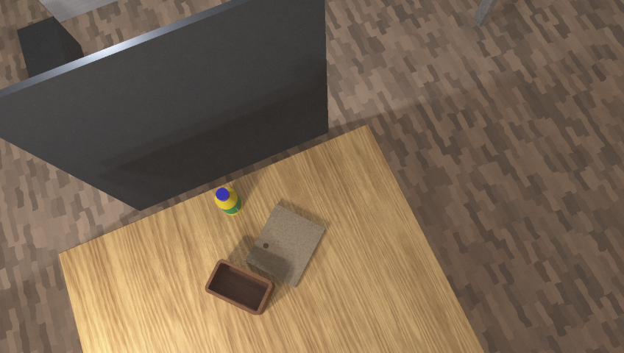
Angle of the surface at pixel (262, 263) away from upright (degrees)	90
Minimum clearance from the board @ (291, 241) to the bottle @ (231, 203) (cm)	7
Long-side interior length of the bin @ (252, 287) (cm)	13
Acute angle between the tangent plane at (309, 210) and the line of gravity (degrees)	90
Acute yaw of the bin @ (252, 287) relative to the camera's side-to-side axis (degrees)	24
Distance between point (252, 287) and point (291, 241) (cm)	14
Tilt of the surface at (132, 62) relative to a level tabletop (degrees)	90
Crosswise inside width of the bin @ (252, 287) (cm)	7
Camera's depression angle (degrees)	73
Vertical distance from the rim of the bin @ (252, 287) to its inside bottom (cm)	5
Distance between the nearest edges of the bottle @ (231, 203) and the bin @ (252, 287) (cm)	12
